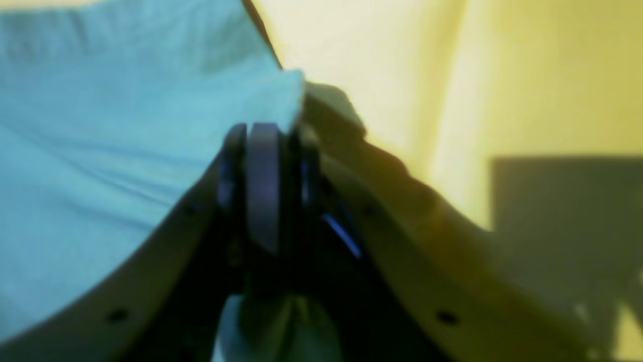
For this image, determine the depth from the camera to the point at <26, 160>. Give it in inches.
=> 6.1 inches.
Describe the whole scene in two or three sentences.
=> A blurry close-up shows dark gripper jaws at the edge of a light blue, creased piece of fabric. The fabric lies on a yellow surface, and a greyish patch is visible at the right side.
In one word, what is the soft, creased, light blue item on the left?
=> Cloth
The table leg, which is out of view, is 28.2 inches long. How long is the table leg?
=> The table leg is 28.2 inches long.
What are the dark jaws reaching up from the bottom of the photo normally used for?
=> Gripping and holding things
